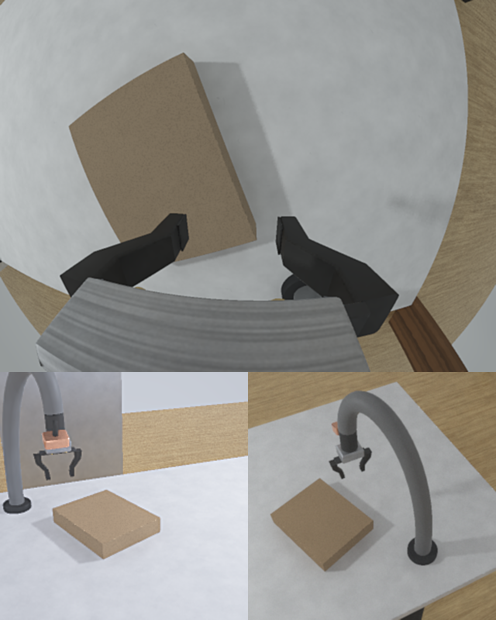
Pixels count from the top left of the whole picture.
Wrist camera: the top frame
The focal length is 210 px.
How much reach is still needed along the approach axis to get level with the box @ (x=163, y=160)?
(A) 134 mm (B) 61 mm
A
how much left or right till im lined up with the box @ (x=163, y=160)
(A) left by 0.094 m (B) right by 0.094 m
A
